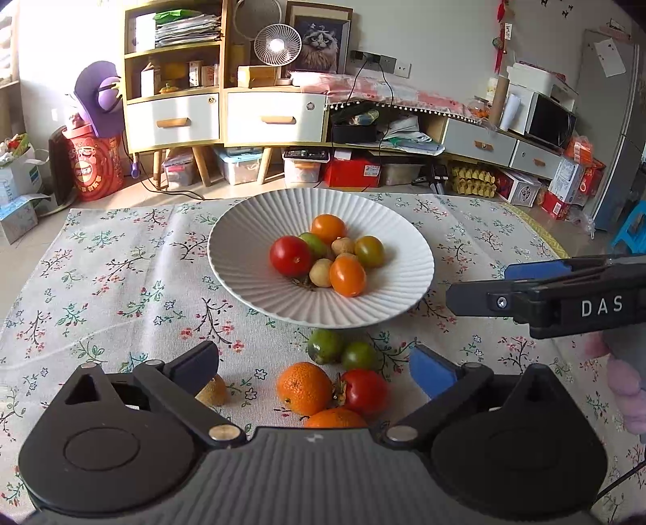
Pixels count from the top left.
Where along the depth axis is the point at (x=523, y=247), counting from the camera? Give it in m.
It's 0.374 m away.

How much distance lies between the point at (x=357, y=236) and the point at (x=285, y=423), point to point? Give it in m.
It's about 0.206 m.

Would you say the point at (x=446, y=405) or the point at (x=468, y=356) is farther from the camera?
That would be the point at (x=468, y=356).

